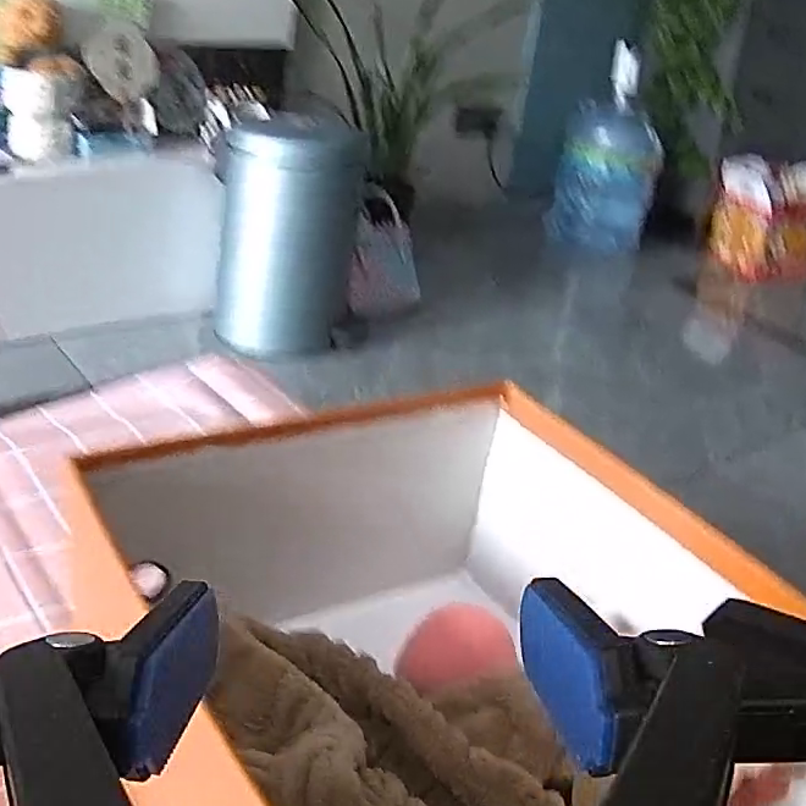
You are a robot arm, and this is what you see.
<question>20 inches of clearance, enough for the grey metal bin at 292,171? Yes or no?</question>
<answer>yes</answer>
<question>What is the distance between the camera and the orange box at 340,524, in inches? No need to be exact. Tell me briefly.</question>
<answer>The orange box at 340,524 lies at roughly 16 inches from the camera.</answer>
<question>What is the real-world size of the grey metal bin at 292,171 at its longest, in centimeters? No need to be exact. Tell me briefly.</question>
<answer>The object referred to as the grey metal bin at 292,171 is roughly 43 centimeters long.</answer>
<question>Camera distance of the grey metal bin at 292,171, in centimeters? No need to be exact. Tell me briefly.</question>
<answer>The grey metal bin at 292,171 sits 149 centimeters from the camera.</answer>
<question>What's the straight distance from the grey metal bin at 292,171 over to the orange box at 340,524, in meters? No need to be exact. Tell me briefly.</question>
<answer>From the grey metal bin at 292,171 to the orange box at 340,524 it is 1.18 meters.</answer>
